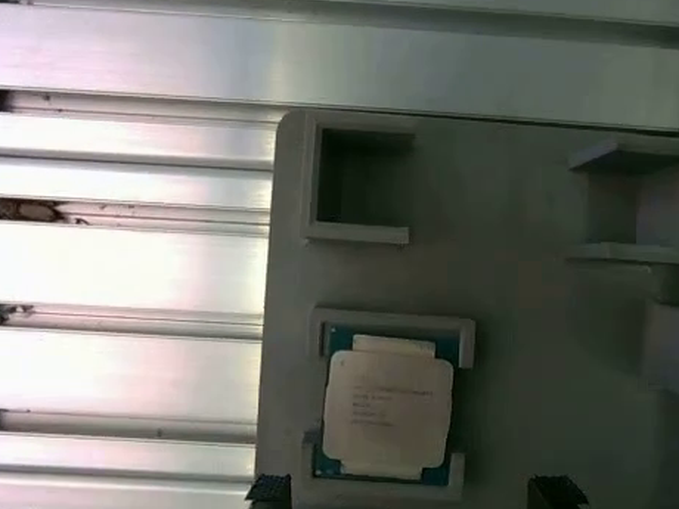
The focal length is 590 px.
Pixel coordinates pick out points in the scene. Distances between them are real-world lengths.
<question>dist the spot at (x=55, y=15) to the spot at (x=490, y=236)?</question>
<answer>The Euclidean distance from the spot at (x=55, y=15) to the spot at (x=490, y=236) measures 0.180 metres.</answer>
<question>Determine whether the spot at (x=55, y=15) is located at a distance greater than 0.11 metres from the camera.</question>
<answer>Yep.</answer>
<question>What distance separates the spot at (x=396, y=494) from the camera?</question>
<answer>The estimated depth of the spot at (x=396, y=494) from the camera is 0.202 metres.</answer>
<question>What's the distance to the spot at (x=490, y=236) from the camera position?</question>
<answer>The spot at (x=490, y=236) is at a depth of 0.211 metres.</answer>
